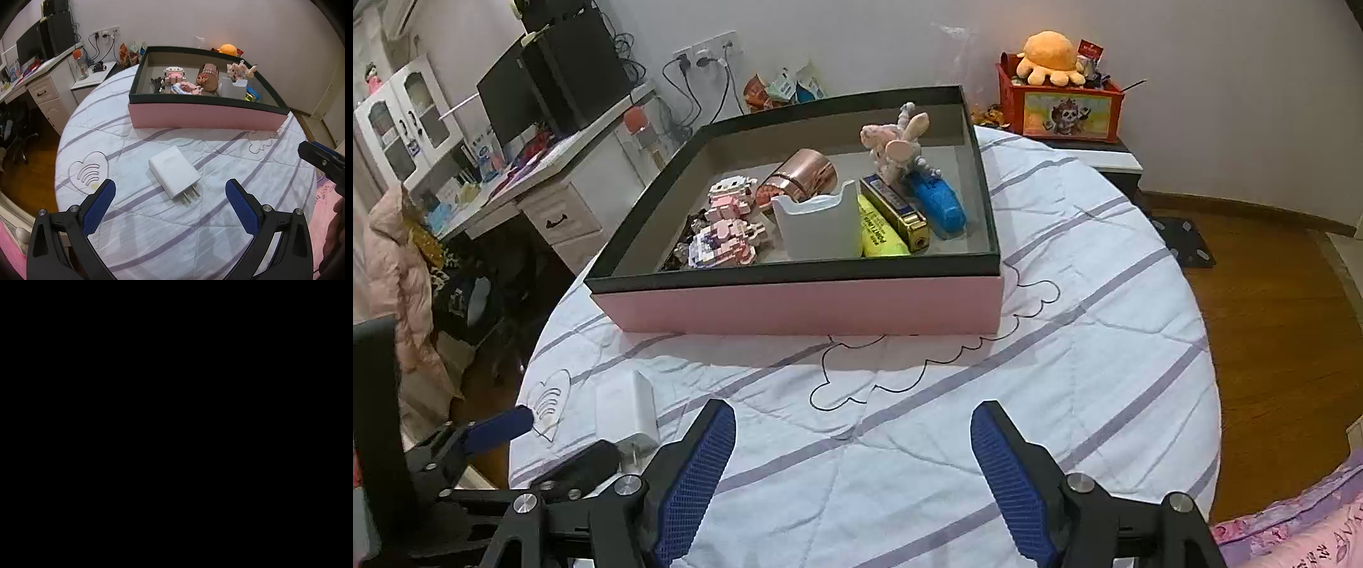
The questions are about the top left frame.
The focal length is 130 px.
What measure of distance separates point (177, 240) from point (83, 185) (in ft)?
0.432

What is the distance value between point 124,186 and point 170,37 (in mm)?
1164

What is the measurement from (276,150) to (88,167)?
0.305 metres

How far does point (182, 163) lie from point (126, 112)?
0.438 feet

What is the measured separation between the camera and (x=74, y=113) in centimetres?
21.4

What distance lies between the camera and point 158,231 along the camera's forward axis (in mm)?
118

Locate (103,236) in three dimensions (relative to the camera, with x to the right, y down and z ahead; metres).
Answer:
(-0.073, 0.107, 0.107)

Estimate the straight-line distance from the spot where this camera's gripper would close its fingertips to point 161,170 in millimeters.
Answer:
13

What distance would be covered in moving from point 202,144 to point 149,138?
0.075 metres

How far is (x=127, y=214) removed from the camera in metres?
0.127

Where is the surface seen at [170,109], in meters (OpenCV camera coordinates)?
(0.001, -0.043, 0.171)

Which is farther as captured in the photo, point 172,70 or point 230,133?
point 172,70

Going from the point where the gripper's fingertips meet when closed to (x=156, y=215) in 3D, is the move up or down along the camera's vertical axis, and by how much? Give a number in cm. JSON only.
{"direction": "down", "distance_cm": 4.6}

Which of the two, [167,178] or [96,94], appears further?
[96,94]

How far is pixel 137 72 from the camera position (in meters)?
0.198

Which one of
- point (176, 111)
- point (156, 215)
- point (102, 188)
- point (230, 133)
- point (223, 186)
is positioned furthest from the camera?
point (230, 133)

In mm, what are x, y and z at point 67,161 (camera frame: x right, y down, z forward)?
(-151, 29, 154)

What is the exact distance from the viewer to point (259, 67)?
1.027m

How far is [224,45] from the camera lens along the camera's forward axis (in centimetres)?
79.8

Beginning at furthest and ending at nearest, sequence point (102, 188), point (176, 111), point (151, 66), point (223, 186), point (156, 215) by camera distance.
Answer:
1. point (151, 66)
2. point (176, 111)
3. point (223, 186)
4. point (156, 215)
5. point (102, 188)

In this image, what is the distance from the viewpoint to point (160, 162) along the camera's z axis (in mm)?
145

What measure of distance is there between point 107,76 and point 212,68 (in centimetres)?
92.8

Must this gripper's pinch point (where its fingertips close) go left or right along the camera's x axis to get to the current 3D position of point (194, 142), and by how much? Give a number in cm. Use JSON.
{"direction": "right", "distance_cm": 3.6}

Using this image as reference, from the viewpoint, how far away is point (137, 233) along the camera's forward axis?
0.115 metres

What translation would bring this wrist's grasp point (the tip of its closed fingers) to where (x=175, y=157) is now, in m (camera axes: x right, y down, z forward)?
(0.007, -0.017, 0.019)

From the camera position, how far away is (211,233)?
11.7 cm

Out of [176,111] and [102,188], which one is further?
[176,111]
